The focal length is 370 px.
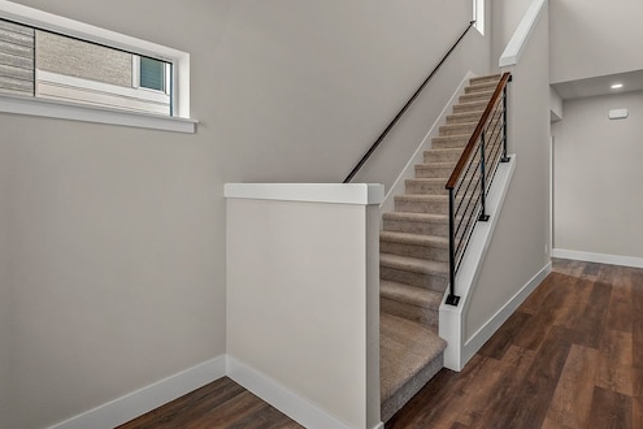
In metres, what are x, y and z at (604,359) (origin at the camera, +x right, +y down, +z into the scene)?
(1.92, 0.98, 2.69)

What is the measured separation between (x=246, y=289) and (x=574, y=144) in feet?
19.4

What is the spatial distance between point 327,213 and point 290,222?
0.88 ft

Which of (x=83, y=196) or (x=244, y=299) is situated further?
(x=244, y=299)

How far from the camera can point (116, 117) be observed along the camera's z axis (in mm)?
1722

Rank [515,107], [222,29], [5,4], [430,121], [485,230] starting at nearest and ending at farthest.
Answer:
[5,4]
[222,29]
[485,230]
[515,107]
[430,121]

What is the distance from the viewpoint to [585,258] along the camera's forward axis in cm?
596

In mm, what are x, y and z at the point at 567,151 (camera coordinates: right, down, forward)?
(3833, -1005, 5981)

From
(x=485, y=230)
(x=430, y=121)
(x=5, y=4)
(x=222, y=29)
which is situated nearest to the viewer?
(x=5, y=4)

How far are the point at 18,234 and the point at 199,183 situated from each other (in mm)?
886

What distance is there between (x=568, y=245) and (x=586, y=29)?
10.4 feet

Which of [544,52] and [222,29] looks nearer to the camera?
[222,29]

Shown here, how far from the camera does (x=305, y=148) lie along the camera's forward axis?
2.83m

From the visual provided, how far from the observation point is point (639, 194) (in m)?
5.49

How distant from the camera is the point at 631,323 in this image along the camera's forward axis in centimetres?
338

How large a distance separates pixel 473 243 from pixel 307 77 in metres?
1.82

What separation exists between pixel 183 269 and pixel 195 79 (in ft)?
3.61

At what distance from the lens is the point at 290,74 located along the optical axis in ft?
8.77

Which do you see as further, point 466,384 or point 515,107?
point 515,107

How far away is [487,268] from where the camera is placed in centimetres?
295

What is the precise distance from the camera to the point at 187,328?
6.92ft

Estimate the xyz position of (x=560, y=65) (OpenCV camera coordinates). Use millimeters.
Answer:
(3155, -1986, 4990)

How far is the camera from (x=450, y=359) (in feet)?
8.27
